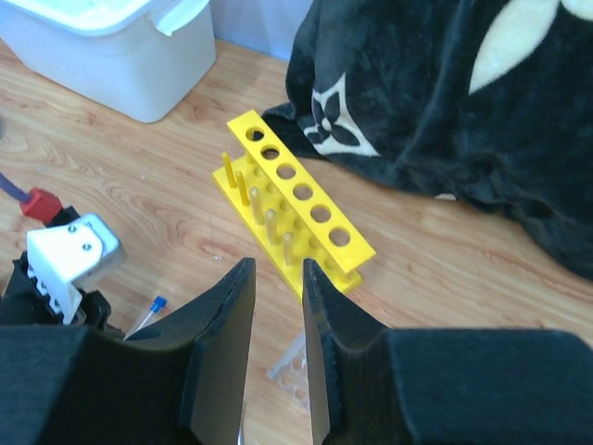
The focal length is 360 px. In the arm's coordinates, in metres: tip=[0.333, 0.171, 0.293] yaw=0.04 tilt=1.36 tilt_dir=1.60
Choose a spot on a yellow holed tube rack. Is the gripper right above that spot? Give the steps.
Yellow holed tube rack: at (316, 236)
Going straight down, the gripper lands at: (281, 359)
Error right in the picture ≈ 0.034 m
Error up in the picture ≈ 0.105 m
Picture right, in the arm's axes = (cos(yaw), sin(yaw)) = (cos(0.04), sin(0.04)) = (0.999, 0.040)
Picture up, in the arm's axes = (-sin(yaw), cos(yaw)) = (-0.040, 0.999)
Move = error right × picture right + error up × picture up = 0.034 × (0.999, 0.040) + 0.105 × (-0.040, 0.999) = (0.030, 0.106) m
New position = tip + move = (0.333, 0.171) + (0.030, 0.106) = (0.363, 0.277) m
Length of the move = √(0.030² + 0.106²) = 0.110 m
Lined up (within 0.02 m)? 0.110 ≥ 0.02, so no
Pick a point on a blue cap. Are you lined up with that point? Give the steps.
Blue cap: at (159, 303)
Going straight down, the gripper lands at: (281, 359)
Error right in the picture ≈ -0.141 m
Error up in the picture ≈ 0.059 m
Picture right, in the arm's axes = (cos(yaw), sin(yaw)) = (cos(0.04), sin(0.04)) = (0.999, 0.040)
Picture up, in the arm's axes = (-sin(yaw), cos(yaw)) = (-0.040, 0.999)
Move = error right × picture right + error up × picture up = -0.141 × (0.999, 0.040) + 0.059 × (-0.040, 0.999) = (-0.143, 0.053) m
New position = tip + move = (0.333, 0.171) + (-0.143, 0.053) = (0.190, 0.224) m
Length of the move = √((-0.143)² + 0.053²) = 0.153 m
Lined up (within 0.02 m)? 0.153 ≥ 0.02, so no
